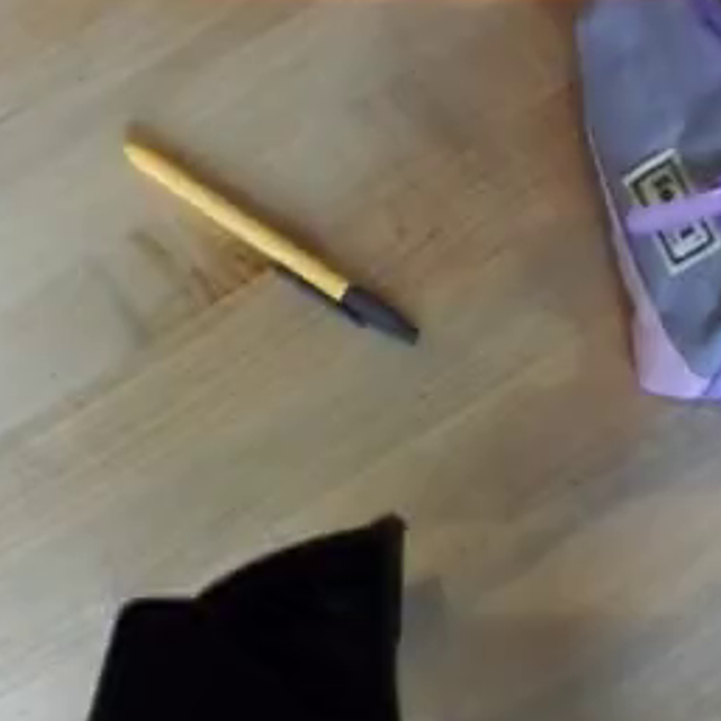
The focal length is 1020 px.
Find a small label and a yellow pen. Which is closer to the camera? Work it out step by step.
Small label: at (660, 178), depth ~ 36.6 cm
Yellow pen: at (368, 312), depth ~ 40.4 cm
Comparison: 36.6 < 40.4
Closer: small label
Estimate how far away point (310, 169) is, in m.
0.425
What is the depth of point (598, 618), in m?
0.391
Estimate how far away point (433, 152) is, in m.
0.424
